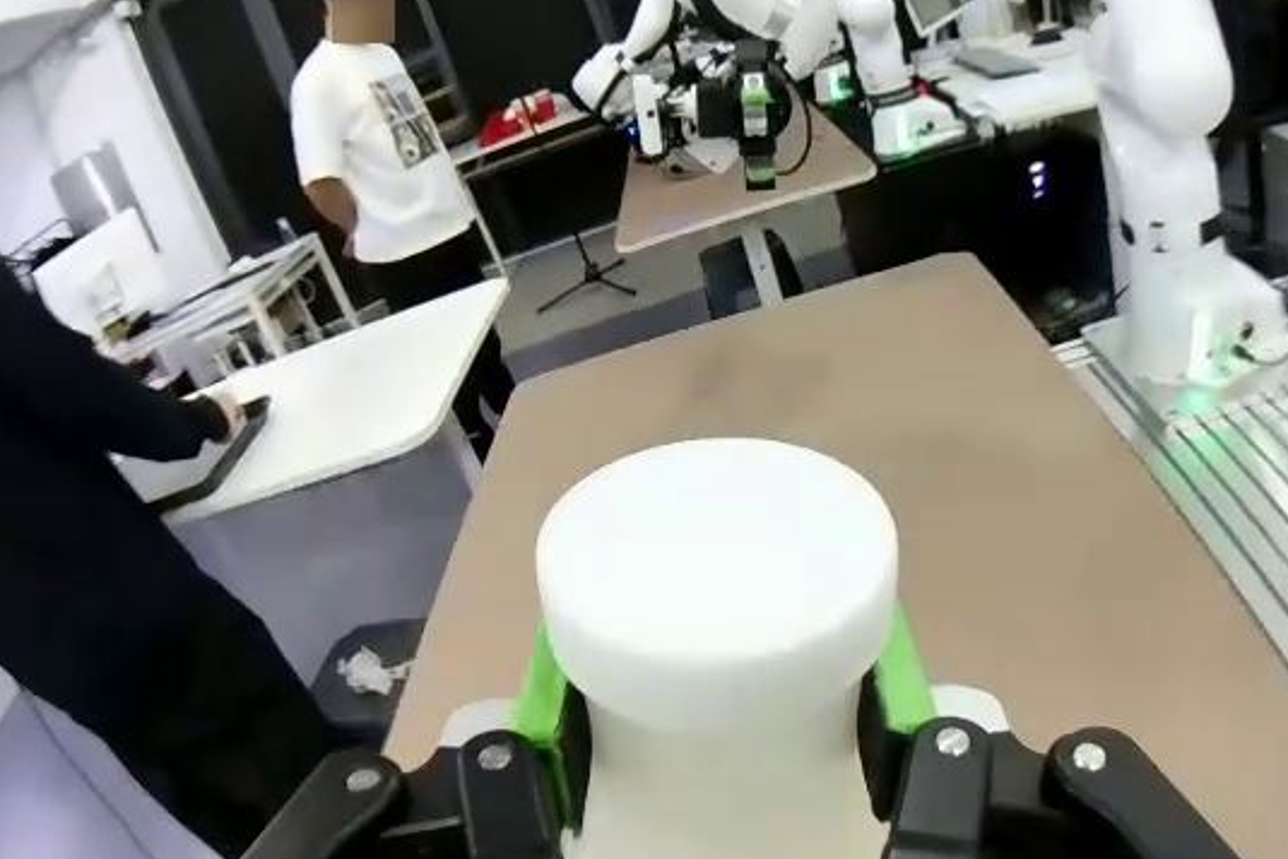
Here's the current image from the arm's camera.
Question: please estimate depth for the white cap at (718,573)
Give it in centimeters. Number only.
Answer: 11.2

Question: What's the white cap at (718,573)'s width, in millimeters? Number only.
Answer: 47

